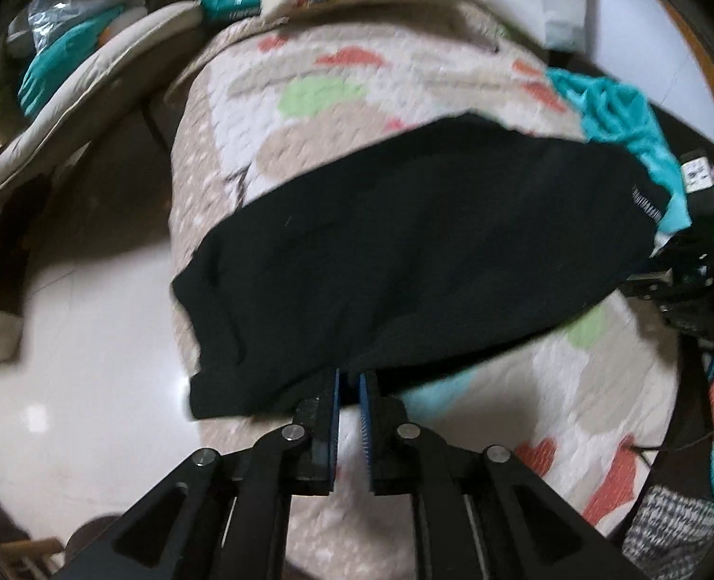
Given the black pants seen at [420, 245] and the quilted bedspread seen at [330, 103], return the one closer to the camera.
The black pants
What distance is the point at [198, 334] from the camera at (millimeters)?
About 139 millimeters
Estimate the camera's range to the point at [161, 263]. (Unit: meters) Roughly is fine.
About 0.52 meters
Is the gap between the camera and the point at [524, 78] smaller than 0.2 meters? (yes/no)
No
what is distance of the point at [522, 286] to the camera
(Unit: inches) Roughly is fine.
About 6 inches
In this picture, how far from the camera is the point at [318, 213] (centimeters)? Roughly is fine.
About 17 centimeters
